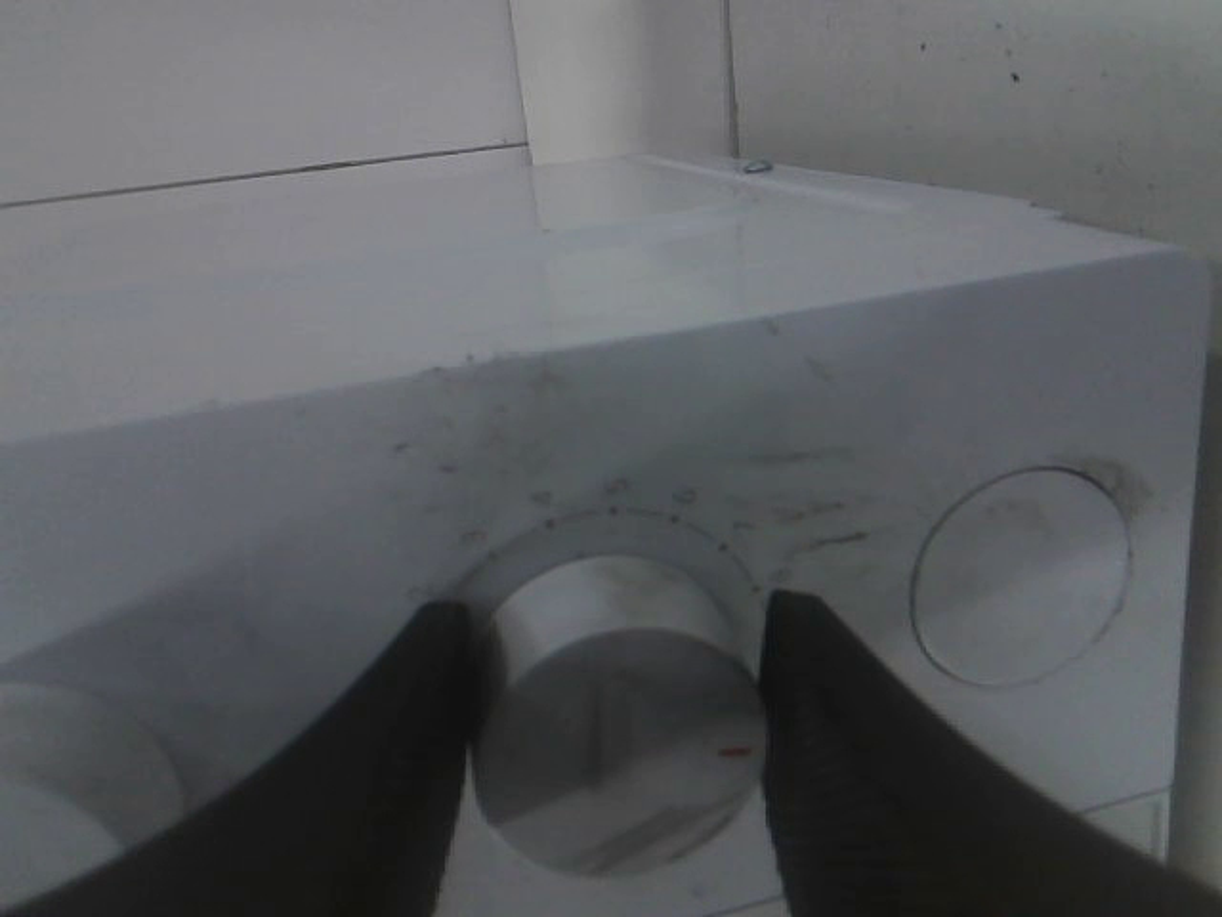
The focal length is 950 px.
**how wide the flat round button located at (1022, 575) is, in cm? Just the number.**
3.5

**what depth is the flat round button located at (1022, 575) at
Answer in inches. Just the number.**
5.6

